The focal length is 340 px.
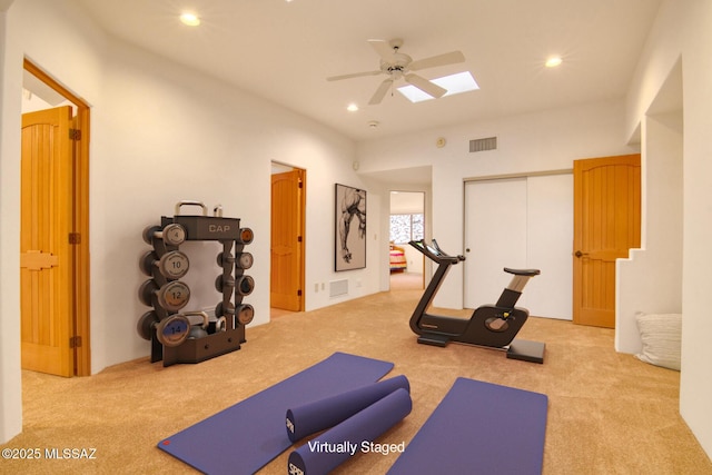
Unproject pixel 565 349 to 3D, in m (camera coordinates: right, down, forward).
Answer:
(2.18, 1.17, 3.54)

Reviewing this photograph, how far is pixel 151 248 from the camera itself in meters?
3.39

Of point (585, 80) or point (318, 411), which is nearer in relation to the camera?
point (318, 411)

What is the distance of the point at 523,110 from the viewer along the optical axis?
500cm

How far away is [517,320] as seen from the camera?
334 cm

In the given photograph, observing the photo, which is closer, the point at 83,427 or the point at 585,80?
the point at 83,427

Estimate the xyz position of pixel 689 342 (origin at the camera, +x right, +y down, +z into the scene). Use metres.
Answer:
(2.01, 0.63, 2.05)

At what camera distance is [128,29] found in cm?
305

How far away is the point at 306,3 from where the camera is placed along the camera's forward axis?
2729 millimetres

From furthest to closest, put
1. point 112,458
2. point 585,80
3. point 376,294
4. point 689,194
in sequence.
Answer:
point 376,294 > point 585,80 > point 689,194 > point 112,458

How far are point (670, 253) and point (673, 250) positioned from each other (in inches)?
1.3

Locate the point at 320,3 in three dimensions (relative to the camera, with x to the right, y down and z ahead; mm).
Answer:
(-281, -1872, 2729)

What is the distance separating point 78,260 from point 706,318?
4294 millimetres

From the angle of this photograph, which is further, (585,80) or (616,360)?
(585,80)

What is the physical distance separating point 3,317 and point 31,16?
1.84 m

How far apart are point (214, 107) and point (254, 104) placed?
622 millimetres

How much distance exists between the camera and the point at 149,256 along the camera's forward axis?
3.18 m

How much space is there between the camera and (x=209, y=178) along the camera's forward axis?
155 inches

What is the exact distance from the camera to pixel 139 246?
329 cm

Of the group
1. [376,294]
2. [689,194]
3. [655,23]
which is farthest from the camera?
[376,294]

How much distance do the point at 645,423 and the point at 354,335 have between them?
8.73 ft

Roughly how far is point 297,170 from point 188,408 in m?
3.83

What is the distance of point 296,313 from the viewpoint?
5270mm
